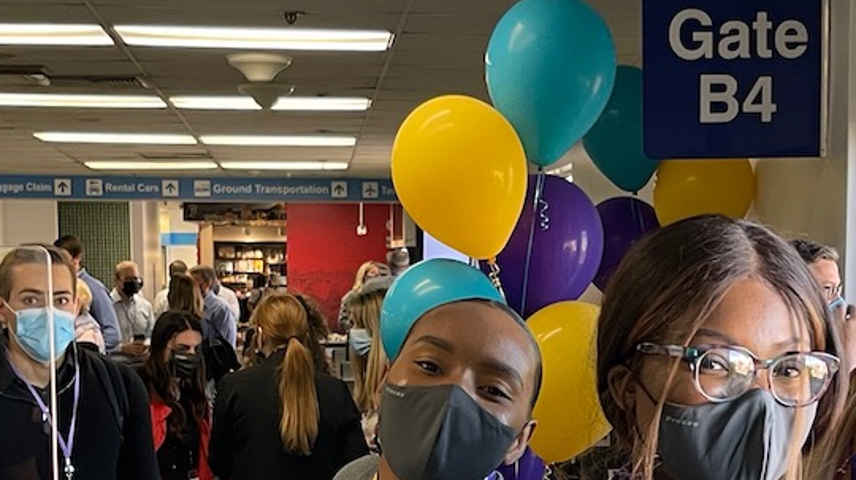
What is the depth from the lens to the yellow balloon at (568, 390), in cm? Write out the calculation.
Edges: (556, 301), (569, 459)
Actual size parallel to the image plane ≈ 33.1 cm
Size in the image = √((569 − 556)² + (459 − 301)²) = 159 px
Focal length ≈ 1660 px
Distance from the camera = focal length × actual size / size in the image = 1660 × 33.1 / 159 = 345.6 cm
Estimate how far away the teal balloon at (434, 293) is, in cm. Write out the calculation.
Edges: (381, 345), (500, 287)
Actual size parallel to the image plane ≈ 27.8 cm
Size in the image = √((500 − 381)² + (345 − 287)²) = 132 px
Distance from the camera = focal length × actual size / size in the image = 1660 × 27.8 / 132 = 349.6 cm
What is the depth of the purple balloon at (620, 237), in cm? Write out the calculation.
Edges: (655, 211), (592, 282)
Actual size parallel to the image plane ≈ 30.4 cm
Size in the image = √((655 − 592)² + (282 − 211)²) = 95 px
Distance from the camera = focal length × actual size / size in the image = 1660 × 30.4 / 95 = 531.2 cm
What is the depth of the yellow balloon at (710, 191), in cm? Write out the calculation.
Edges: (653, 193), (756, 185)
Actual size parallel to the image plane ≈ 32.7 cm
Size in the image = √((756 − 653)² + (193 − 185)²) = 103 px
Distance from the camera = focal length × actual size / size in the image = 1660 × 32.7 / 103 = 527.0 cm
